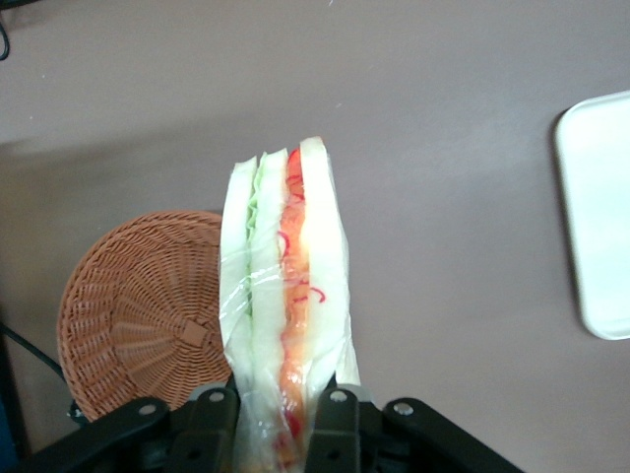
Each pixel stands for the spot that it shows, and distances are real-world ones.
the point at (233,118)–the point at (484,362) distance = 41.0 cm
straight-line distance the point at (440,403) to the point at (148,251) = 39.2 cm
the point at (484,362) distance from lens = 44.8 cm
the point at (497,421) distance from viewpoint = 45.4 cm
